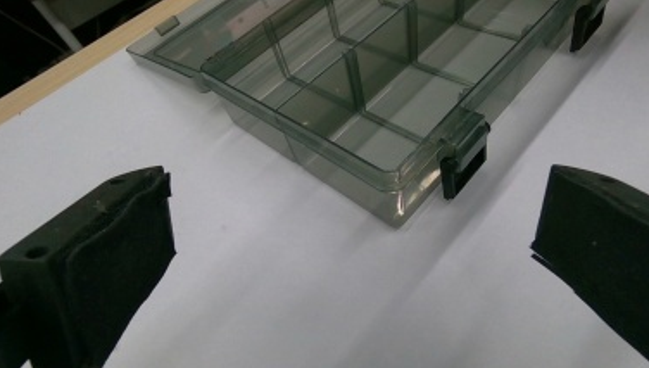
**Question:** does the spot at 630,88 sit further than 9 centimeters away from the lens
True or false?
**Answer:** True.

**Question:** What's the depth of the spot at 197,308 in this frame? (in centimeters) A rough figure will do. Just the number.
**Answer:** 16

**Question:** I want to know how far the spot at 318,222 is from the camera. (in centimeters) A rough figure will do. Just the number.
**Answer:** 17

**Question:** What's the distance to the spot at 411,49 from the camera position? (in centimeters) A rough figure will do. Just the number.
**Answer:** 21

**Question:** Depth reading at the spot at 26,209? (in centimeters) A rough figure will do. Just the number.
**Answer:** 22

**Question:** Measure how far the spot at 197,308 and the spot at 318,222 are from each other. (in centimeters) A rough figure will do. Just the number.
**Answer:** 6

